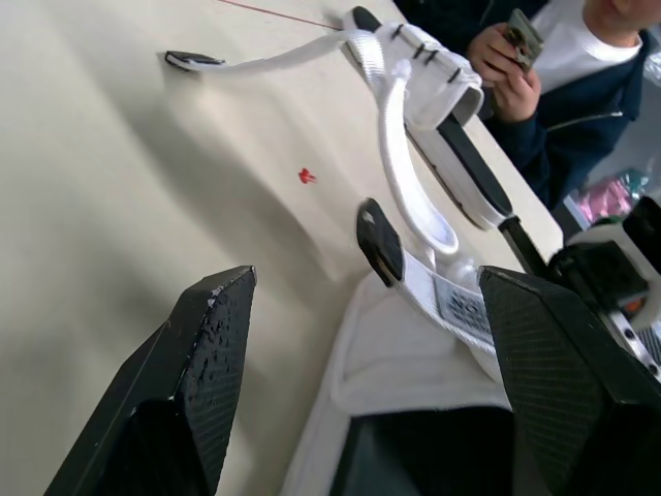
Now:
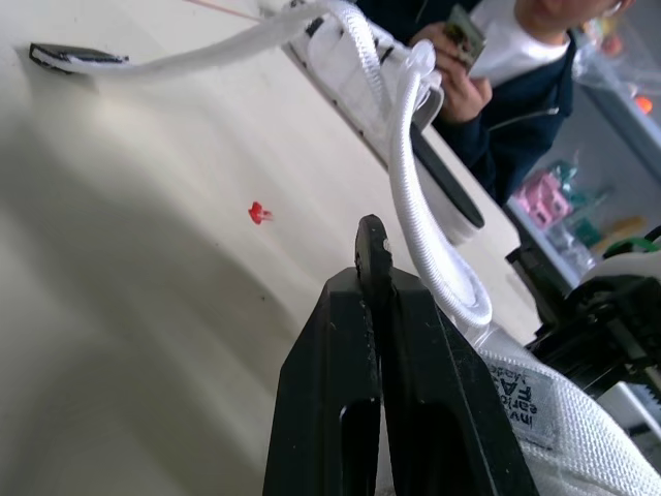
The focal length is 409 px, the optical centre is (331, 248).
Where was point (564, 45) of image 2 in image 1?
[635, 47]
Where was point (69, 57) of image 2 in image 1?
[189, 60]
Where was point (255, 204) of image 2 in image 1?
[304, 169]
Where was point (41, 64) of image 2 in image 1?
[171, 64]
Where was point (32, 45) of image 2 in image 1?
[167, 52]
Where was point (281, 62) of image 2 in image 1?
[338, 63]
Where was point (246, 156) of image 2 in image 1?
[300, 135]
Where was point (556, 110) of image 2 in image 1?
[619, 113]
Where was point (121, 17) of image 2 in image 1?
[218, 28]
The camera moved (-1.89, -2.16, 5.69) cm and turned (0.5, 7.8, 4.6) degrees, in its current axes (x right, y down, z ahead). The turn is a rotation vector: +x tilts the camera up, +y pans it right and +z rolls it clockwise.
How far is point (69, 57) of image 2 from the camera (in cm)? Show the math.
Same point in image 1: (189, 60)
Lens distortion: small
Corrected for the turn = (189, 60) rotated by (-0.5, -7.8, -4.6) degrees = (108, 68)
Parallax in x = 108 - 69 = 39 px
Pixels from centre = 108 - 331 = -223 px
Depth = (focal length * move right - pixels from centre * move ahead) / parallax = (409 * (-1.89) - (-223) * 5.69) / 39 = (-773.01 - (-1268.87)) / 39 = 495.86 / 39 = 12.7 cm
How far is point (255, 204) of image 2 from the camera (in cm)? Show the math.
Same point in image 1: (304, 169)
Lens distortion: small
Corrected for the turn = (304, 169) rotated by (-0.5, -7.8, -4.6) degrees = (241, 176)
Parallax in y = 176 - 204 = -28 px
Pixels from centre = 176 - 248 = -72 px
Depth = (focal length * move down - pixels from centre * move ahead) / parallax = (409 * (-2.16) - (-72) * 5.69) / (-28) = (-883.44 - (-409.68)) / (-28) = -473.76 / (-28) = 16.9 cm
